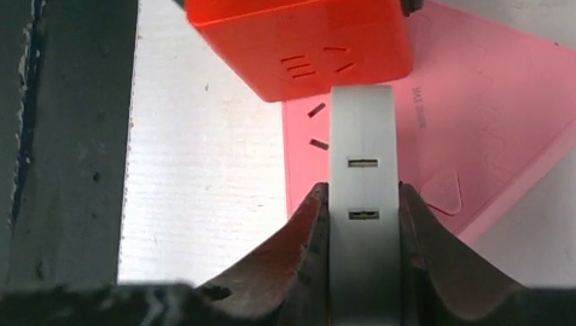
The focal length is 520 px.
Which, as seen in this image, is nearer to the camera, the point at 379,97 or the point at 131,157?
the point at 379,97

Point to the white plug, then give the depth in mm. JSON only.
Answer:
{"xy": [362, 156], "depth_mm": 126}

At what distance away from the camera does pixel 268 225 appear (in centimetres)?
24.5

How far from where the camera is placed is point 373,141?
12.7 cm

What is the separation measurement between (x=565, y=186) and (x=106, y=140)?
21.9cm

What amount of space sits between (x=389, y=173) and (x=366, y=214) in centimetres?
1.1

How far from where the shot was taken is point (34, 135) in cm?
29.1

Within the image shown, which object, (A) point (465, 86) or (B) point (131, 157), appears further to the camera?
(B) point (131, 157)

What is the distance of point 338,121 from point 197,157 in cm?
13.9

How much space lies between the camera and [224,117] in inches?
10.06

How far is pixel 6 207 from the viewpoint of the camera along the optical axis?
292 mm

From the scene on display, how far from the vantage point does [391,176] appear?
12.3cm

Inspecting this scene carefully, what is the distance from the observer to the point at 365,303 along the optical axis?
116 mm

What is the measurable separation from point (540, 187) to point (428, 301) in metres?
0.151

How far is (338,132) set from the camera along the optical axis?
0.130 metres

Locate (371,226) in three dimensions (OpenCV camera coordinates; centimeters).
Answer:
(1.9, 1.5, 12.0)

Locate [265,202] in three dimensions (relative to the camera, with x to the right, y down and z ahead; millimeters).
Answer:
(-10, 18, 246)

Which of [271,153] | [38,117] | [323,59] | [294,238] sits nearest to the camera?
[294,238]
